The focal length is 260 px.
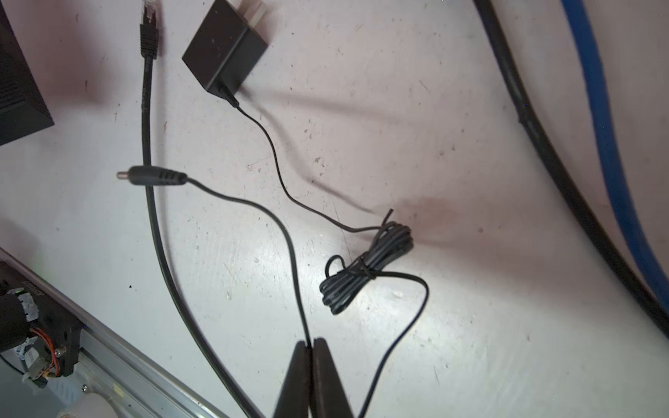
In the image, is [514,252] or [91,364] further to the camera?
[91,364]

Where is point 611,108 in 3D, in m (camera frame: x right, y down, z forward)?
(0.124, -0.043, 0.131)

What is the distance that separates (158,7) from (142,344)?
0.299 m

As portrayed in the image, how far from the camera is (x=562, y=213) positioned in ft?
0.462

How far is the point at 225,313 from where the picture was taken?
0.695 feet

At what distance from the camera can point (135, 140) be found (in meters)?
0.226

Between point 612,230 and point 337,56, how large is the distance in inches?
6.49

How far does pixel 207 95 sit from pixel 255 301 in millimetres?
158

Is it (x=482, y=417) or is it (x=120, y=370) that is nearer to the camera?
(x=482, y=417)

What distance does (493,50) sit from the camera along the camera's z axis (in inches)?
5.39

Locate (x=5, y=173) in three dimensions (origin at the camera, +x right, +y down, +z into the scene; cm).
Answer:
(-45.0, -4.6, 30.8)

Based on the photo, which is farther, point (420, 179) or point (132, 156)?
point (132, 156)

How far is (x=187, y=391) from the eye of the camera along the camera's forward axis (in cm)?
23.5

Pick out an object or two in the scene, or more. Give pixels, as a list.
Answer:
- barrel plug (152,176)

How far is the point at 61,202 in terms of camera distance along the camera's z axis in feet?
0.894

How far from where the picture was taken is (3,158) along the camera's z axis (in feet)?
1.006

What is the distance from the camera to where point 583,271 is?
0.141m

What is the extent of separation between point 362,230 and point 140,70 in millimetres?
238
